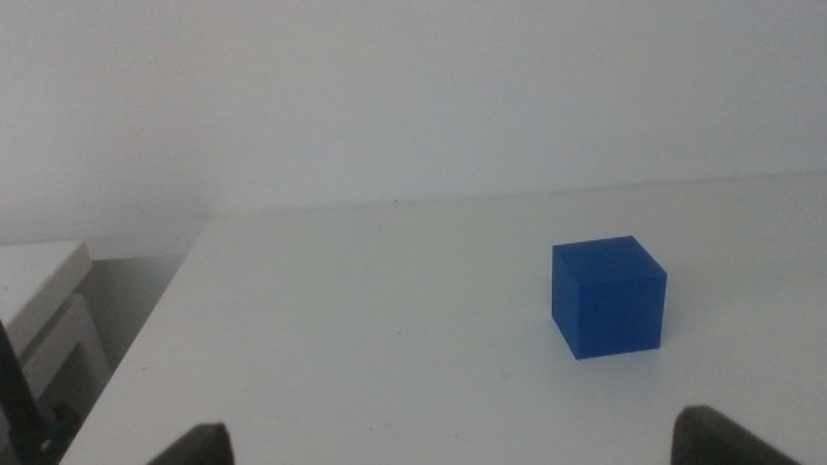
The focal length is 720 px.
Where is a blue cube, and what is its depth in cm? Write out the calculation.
Pixel: (611, 279)
Edges: (602, 239), (617, 353)
Apparent span = sqrt((617 - 602)^2 + (353 - 239)^2) = 115 px
True span ≈ 6.8 cm
Distance = focal length * true span / apparent span = 720 * 6.8 / 115 = 42.6 cm
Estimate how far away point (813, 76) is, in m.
0.594
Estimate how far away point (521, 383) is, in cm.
40.3
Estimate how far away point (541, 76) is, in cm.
58.8
